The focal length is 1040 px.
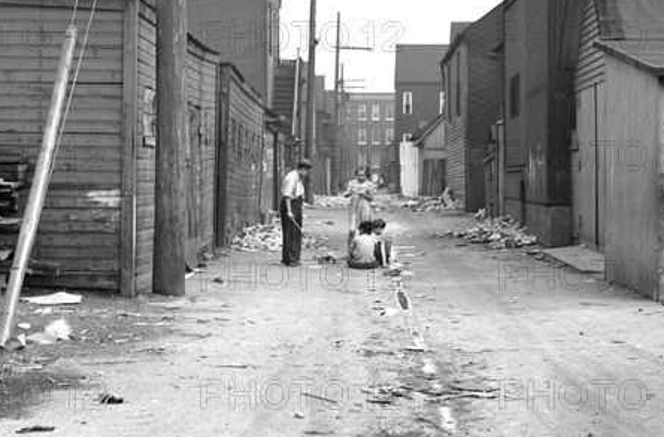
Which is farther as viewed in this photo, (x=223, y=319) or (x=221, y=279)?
(x=221, y=279)

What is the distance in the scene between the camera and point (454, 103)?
48153 mm

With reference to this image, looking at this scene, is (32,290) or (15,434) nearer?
(15,434)

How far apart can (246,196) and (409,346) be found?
16.0m

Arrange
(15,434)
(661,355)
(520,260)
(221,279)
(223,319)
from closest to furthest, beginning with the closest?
(15,434) → (661,355) → (223,319) → (221,279) → (520,260)

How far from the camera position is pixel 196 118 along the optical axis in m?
17.8

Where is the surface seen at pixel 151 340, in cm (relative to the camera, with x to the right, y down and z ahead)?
(-176, 119, 1016)

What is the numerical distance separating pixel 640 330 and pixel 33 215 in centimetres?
627

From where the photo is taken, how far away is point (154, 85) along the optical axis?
13.7m

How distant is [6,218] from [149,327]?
2.22 m

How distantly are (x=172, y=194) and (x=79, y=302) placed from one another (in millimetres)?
1700

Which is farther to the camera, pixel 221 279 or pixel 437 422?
pixel 221 279

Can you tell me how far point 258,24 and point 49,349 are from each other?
35.7m

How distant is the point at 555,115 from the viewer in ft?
71.3

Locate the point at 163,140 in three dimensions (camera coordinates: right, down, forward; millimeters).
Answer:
(-2043, -941, 12572)

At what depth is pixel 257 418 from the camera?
706 centimetres

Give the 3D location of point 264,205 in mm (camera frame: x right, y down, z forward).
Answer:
(-1987, -399, 30717)

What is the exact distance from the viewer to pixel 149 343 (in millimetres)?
9987

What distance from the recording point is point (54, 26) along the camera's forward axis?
1249cm

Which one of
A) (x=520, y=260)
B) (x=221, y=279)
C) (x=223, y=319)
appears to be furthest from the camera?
(x=520, y=260)

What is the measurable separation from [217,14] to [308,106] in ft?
21.0

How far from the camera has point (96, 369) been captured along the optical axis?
28.5 feet

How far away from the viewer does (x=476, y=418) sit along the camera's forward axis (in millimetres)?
7117
